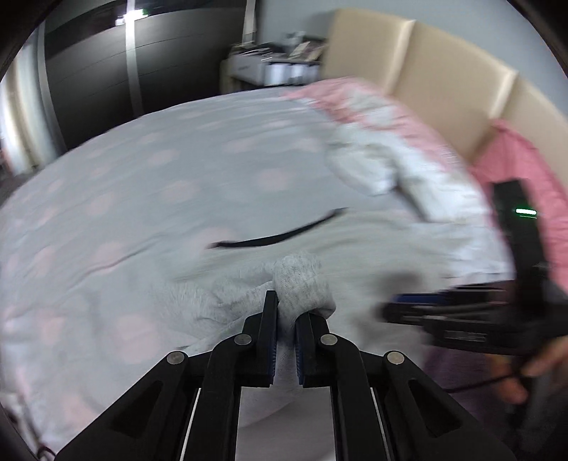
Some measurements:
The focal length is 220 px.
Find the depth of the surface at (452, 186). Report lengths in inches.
13.0
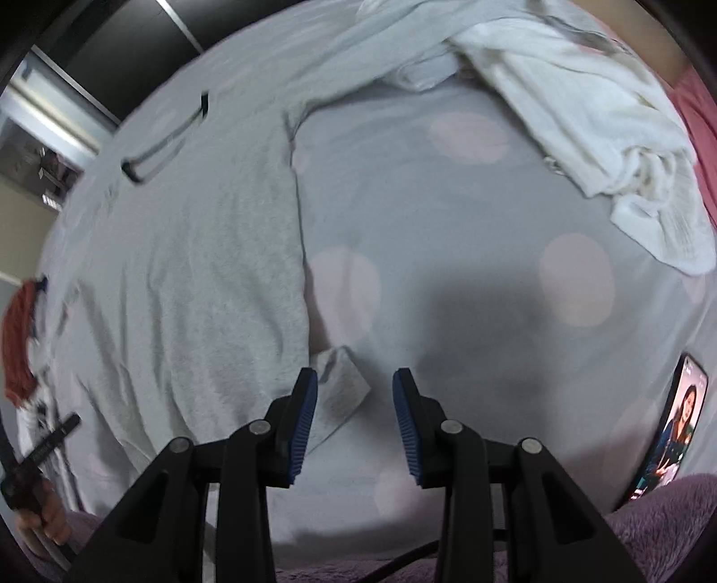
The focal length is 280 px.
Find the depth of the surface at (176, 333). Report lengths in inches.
8.6
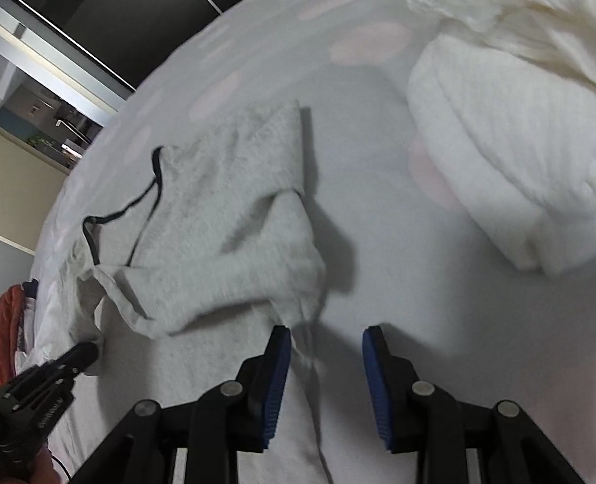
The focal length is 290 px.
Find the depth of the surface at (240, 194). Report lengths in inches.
6.8
